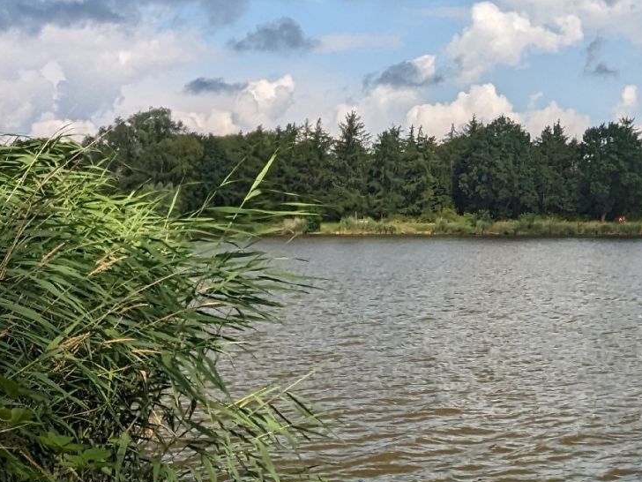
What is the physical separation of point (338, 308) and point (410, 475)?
13445 millimetres

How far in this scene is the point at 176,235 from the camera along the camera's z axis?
511 centimetres

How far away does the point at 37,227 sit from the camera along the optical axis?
14.7ft

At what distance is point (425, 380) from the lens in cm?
1467

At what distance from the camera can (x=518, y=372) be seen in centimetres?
1547

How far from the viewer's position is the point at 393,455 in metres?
10.8

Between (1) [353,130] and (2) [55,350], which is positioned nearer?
(2) [55,350]

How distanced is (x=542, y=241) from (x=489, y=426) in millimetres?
53150

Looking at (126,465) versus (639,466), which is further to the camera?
(639,466)

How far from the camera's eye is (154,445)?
499cm

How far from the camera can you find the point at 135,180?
250 inches

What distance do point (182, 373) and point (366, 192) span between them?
235 ft

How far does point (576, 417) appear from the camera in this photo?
1252cm

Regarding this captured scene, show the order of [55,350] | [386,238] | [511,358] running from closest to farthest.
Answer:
[55,350], [511,358], [386,238]

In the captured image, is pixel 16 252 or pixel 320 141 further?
pixel 320 141

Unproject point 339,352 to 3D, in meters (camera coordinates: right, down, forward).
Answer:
(0.36, 1.90, 17.24)

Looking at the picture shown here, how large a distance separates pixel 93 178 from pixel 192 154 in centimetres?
4674

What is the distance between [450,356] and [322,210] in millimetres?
11303

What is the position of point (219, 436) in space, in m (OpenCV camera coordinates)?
(-0.45, 0.89, 4.76)

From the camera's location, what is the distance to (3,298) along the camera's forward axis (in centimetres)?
411

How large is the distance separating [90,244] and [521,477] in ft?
21.7

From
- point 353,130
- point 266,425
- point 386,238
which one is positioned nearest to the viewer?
point 266,425

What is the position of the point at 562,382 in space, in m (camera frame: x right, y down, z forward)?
(3.60, 2.12, 14.62)
